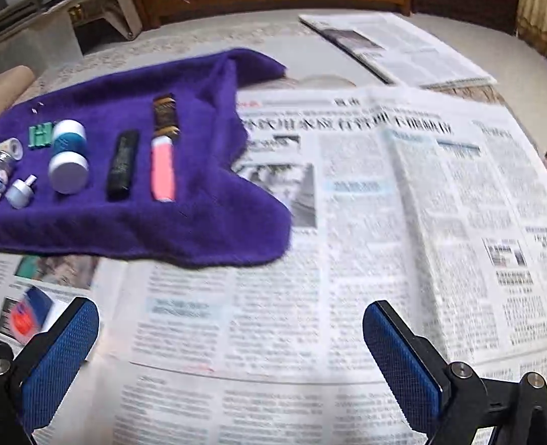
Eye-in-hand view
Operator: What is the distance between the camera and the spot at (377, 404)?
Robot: 0.136 metres, roughly.
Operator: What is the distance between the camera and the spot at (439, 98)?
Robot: 0.284 metres, roughly.
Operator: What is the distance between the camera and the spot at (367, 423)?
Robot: 0.131 metres, roughly.
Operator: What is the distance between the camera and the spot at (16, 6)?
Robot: 0.724 metres, roughly.
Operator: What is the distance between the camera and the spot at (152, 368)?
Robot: 0.152 metres, roughly.
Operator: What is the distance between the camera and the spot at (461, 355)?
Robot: 0.143 metres, roughly.
